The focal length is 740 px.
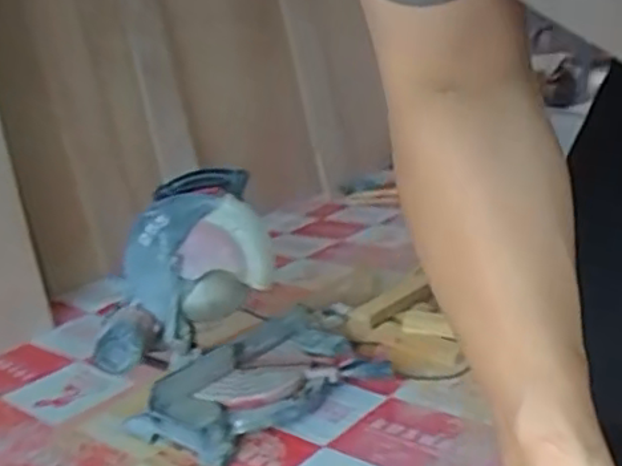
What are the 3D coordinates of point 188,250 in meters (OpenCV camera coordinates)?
(-0.228, 0.032, 1.369)

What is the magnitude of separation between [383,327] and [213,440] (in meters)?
0.539

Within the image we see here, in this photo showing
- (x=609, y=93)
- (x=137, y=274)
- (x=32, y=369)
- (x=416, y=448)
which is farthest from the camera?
(x=32, y=369)

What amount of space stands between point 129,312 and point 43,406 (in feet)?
1.005

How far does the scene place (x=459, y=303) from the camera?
0.396m

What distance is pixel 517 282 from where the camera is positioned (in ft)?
1.250

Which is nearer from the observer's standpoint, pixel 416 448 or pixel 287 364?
pixel 416 448

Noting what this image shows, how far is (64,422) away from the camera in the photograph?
1.447 metres

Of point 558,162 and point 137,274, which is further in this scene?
point 137,274

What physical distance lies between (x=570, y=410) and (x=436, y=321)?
1313mm

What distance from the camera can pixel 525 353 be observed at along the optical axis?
369 mm

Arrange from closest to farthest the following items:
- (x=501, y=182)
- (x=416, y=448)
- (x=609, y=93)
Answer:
(x=501, y=182)
(x=609, y=93)
(x=416, y=448)

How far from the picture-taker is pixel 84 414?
1.474 meters

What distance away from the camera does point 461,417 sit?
4.378 feet

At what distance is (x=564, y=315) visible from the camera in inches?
15.09

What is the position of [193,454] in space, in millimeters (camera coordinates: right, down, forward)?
(-204, 384, 1273)

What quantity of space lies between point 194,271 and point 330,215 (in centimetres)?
165.4

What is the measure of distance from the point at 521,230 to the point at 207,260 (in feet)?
3.389

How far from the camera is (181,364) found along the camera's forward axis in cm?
140.4

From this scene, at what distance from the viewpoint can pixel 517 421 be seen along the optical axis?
14.26 inches

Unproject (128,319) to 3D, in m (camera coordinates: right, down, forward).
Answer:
(-0.344, 0.163, 1.388)

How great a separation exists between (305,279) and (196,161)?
2.370 feet
